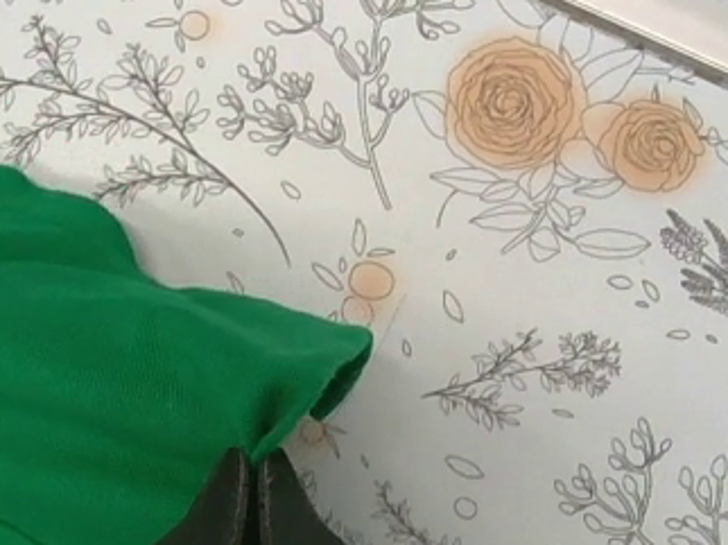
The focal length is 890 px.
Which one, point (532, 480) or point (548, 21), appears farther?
point (548, 21)

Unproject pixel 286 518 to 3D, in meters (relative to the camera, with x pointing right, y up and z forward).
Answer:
(-0.010, -0.030, 0.107)

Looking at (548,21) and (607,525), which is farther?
(548,21)

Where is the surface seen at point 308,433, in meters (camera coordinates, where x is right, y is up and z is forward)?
(-0.016, -0.046, 0.250)

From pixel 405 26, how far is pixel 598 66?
5.6 centimetres

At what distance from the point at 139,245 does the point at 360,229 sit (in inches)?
2.56

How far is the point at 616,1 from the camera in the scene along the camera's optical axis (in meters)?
0.28

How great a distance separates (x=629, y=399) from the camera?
10.00 inches

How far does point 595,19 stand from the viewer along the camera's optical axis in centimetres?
27.3

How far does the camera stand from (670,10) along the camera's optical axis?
0.28 m

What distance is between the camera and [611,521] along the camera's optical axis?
0.25 metres

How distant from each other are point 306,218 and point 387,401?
2.28 inches

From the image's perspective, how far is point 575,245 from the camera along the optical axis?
26.1 cm

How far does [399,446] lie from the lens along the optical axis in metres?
0.25

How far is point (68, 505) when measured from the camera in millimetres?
219

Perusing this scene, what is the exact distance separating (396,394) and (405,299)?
0.03 meters

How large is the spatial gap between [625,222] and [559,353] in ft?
0.14

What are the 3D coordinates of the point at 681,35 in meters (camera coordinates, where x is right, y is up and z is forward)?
(0.090, 0.067, 0.273)

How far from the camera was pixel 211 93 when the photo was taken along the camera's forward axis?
26.7 cm
